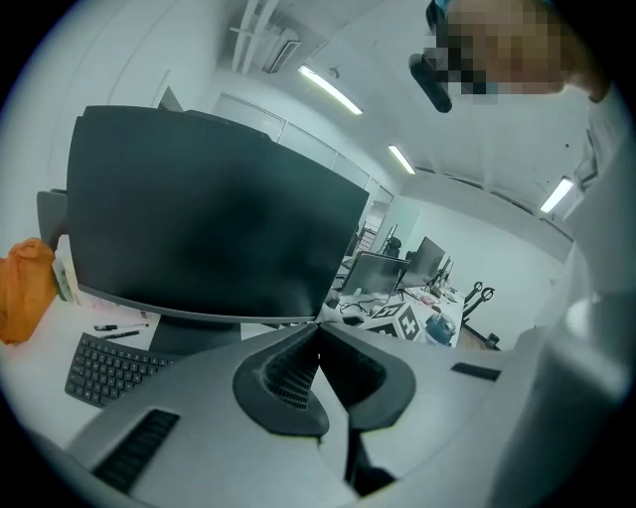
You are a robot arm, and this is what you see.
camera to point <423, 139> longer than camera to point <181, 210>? Yes
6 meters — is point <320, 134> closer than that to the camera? Yes
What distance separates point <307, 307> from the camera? 0.3 meters
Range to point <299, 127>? 2.2 meters
